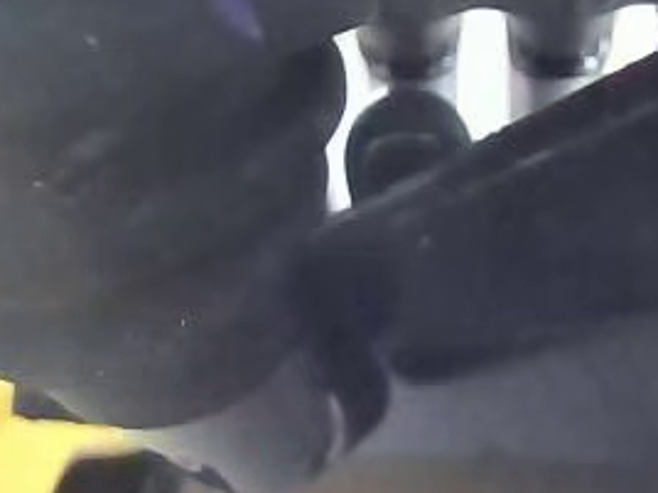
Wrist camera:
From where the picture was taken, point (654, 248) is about 2 inches away.
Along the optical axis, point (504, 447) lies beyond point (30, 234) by 1 inch.
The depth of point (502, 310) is 3 inches.
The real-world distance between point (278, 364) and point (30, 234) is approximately 1 inch.
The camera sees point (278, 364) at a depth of 3 inches.
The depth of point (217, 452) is 3 inches.
